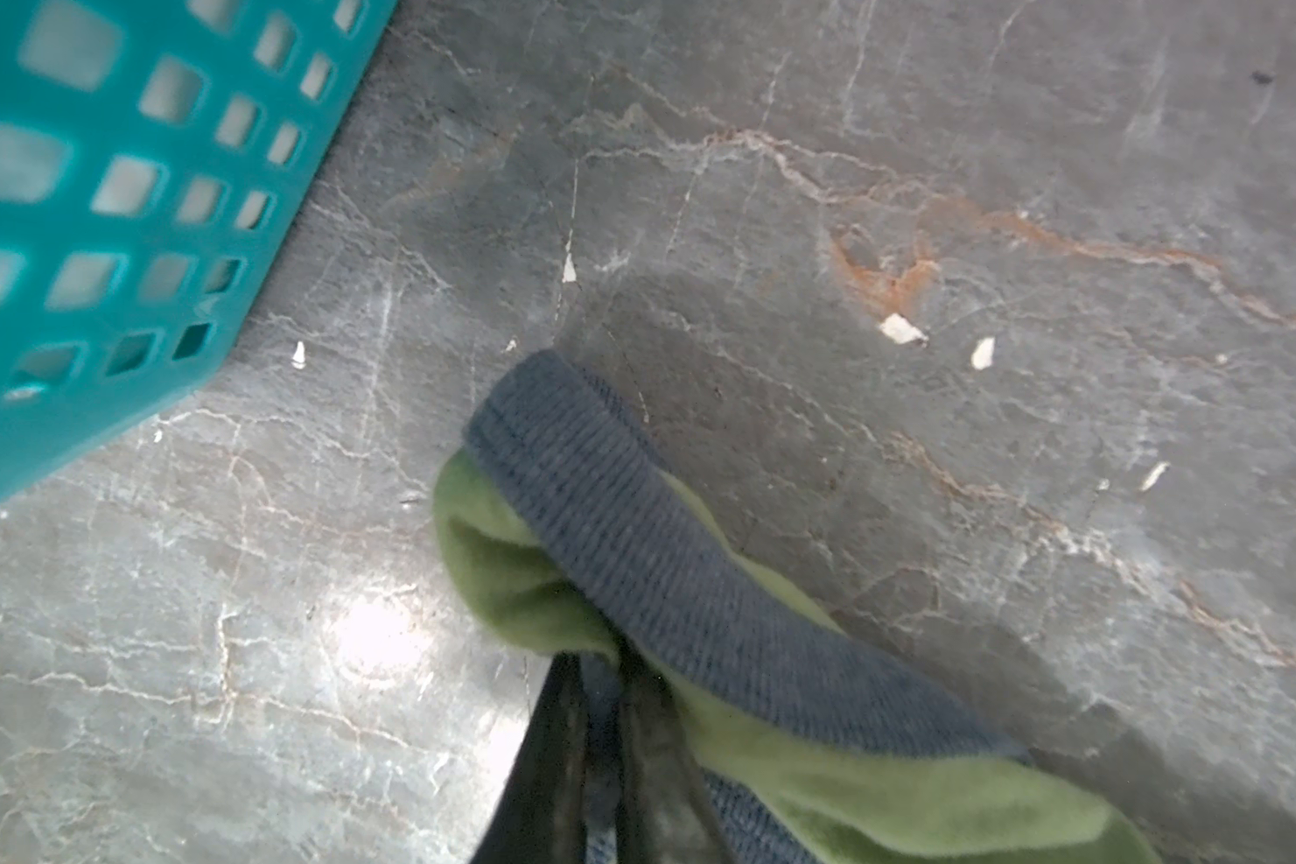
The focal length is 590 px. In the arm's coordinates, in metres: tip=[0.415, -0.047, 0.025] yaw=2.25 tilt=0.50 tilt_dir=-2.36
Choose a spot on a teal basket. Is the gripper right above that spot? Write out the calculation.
Teal basket: at (36, 122)
Spot straight below the gripper: (602, 694)
Gap right in the image ≈ -0.047 m
Gap up in the image ≈ 0.069 m
Image right, in the arm's axes = (cos(yaw), sin(yaw)) = (cos(2.25), sin(2.25)) = (-0.628, 0.778)
Image up, in the arm's axes = (-sin(yaw), cos(yaw)) = (-0.778, -0.628)
Move = gap right * image right + gap up * image up = -0.047 * (-0.628, 0.778) + 0.069 * (-0.778, -0.628) = (-0.024, -0.080) m
New position = tip + move = (0.415, -0.047) + (-0.024, -0.080) = (0.391, -0.127) m
Distance to move = sqrt((-0.024)^2 + (-0.080)^2) = 0.084 m
Lined up (within 0.02 m)? 0.084 >= 0.02, so no
